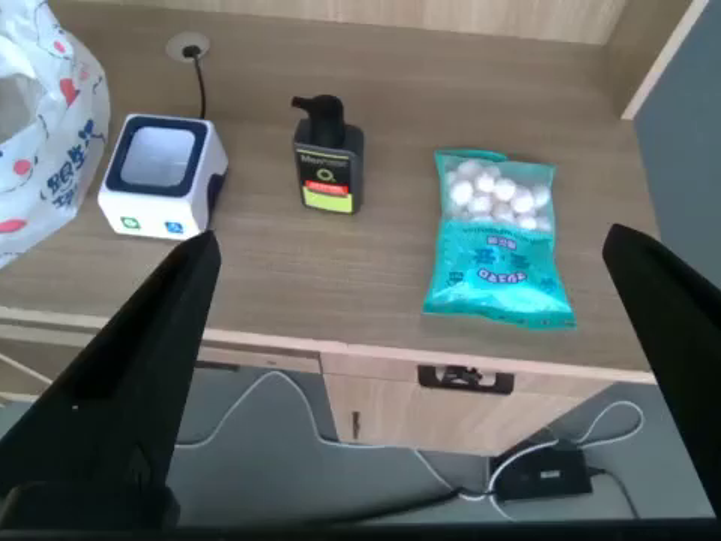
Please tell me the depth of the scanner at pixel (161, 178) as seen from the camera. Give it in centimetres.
It's 48.1 centimetres away.
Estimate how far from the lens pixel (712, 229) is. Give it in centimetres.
The camera is 143.4 centimetres from pixel (712, 229).
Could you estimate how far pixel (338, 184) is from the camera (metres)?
It's about 0.486 metres away.
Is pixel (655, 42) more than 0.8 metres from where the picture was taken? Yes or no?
no
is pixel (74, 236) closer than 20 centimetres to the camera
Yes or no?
no
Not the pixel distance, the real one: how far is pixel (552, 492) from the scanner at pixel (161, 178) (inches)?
My estimate is 41.9 inches.
